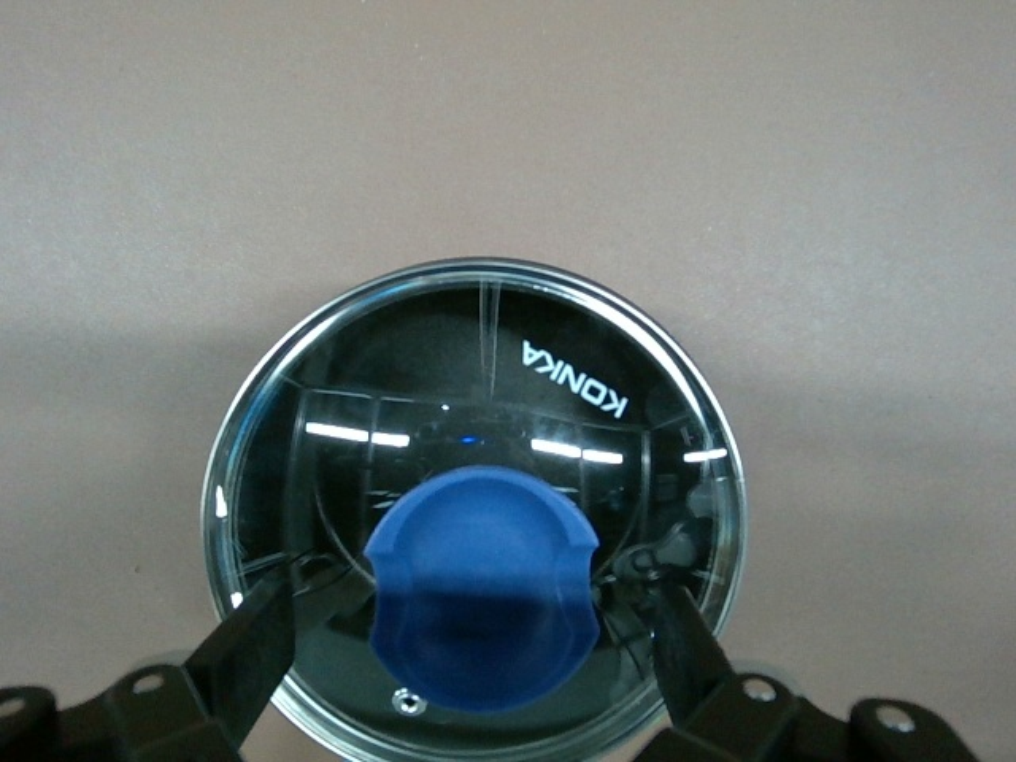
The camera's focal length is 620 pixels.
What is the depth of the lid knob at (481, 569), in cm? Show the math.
Real size ≈ 5.9 cm
Edges: (481, 465), (481, 711)
Size in the image = 711 - 465 = 246 px
Distance = focal length · real size / size in the image = 620 · 5.9 / 246 = 14.9 cm
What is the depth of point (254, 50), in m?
0.257
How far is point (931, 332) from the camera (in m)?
0.284
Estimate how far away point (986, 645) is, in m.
0.301
